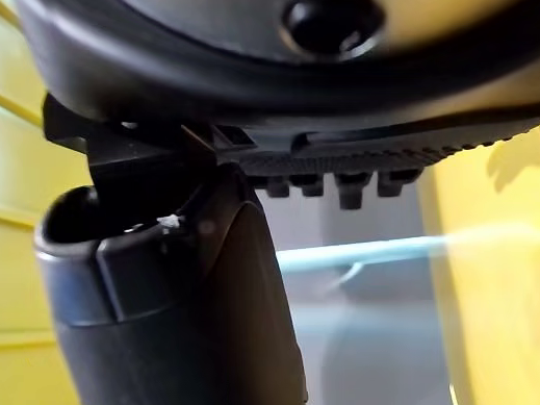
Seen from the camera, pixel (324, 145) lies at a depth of 7.2 centimeters.
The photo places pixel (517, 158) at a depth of 16.9 centimeters.
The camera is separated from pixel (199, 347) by 5.5 centimeters.
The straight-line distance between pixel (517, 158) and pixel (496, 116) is 14.4 centimeters.
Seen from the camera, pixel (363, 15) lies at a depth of 4.6 centimeters.
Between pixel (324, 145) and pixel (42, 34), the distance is 5.4 centimeters.
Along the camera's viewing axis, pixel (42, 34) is 5.4 centimeters out.
